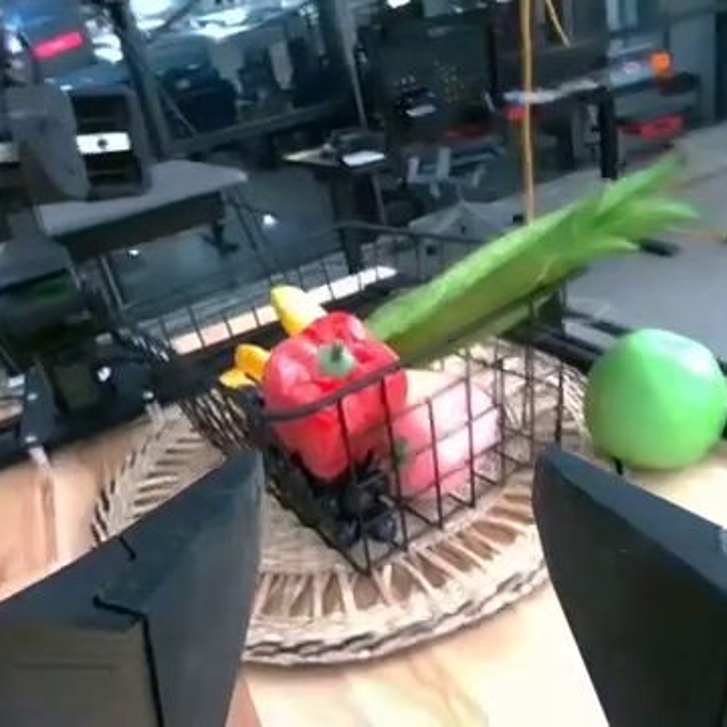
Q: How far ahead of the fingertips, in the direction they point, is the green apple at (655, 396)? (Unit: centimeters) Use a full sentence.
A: In the pointing direction, the distance still to close between the jaws and the green apple at (655, 396) is 24.4 cm.
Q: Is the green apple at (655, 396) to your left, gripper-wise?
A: no
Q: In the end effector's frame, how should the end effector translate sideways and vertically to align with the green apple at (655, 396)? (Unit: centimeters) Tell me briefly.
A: You'd move 16.3 cm to the right and 9.2 cm down.
